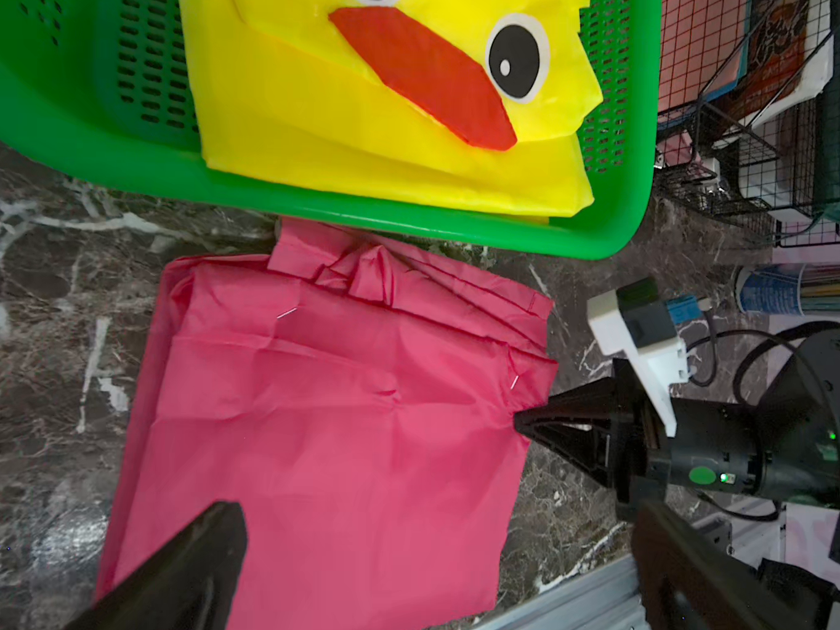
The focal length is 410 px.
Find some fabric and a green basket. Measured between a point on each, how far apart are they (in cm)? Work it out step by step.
Fabric: pixel (346, 363), depth ≈ 26.9 cm
Green basket: pixel (29, 14), depth ≈ 16.0 cm
Gap in the image plane ≈ 17.5 cm
Depth gap = 26.9 - 16.0 = 10.9 cm
Distance = √(gap in the image plane² + depth gap²) = √(17.5² + 10.9²) = 20.6 cm
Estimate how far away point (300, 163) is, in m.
0.167
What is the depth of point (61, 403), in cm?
20.5
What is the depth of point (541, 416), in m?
0.320
